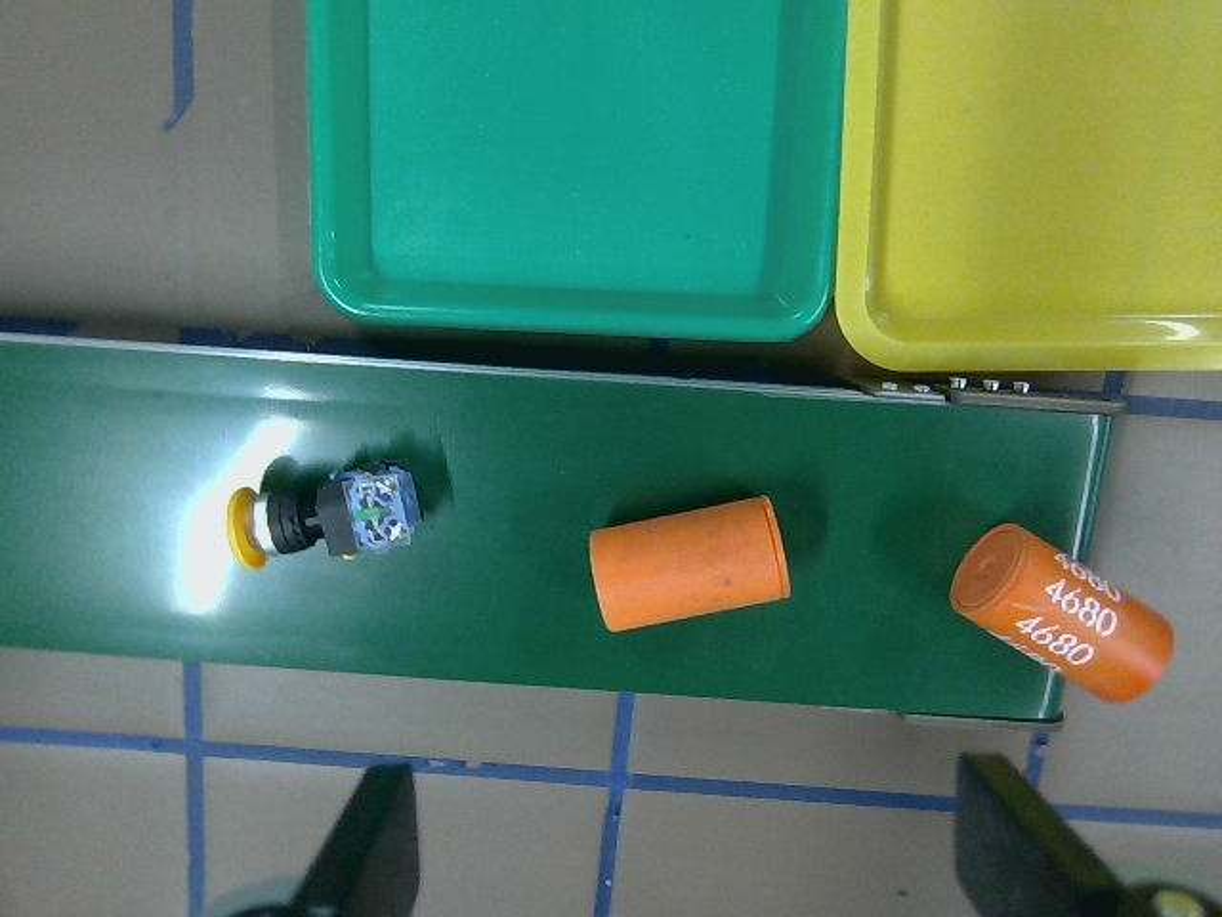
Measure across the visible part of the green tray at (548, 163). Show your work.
Actual size ~ 24.8 cm
Opposite edges: (312, 170), (837, 170)
Size in pixels = 837 - 312 = 525 px
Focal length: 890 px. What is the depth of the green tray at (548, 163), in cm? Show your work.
Distance = focal length * actual size / size in pixels = 890 * 24.8 / 525 = 42.0 cm
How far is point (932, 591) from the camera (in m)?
0.42
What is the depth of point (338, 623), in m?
0.42
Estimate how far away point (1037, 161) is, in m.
0.44
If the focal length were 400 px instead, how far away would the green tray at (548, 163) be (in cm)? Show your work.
Distance = focal length * actual size / size in pixels = 400 * 24.8 / 525 = 18.9 cm
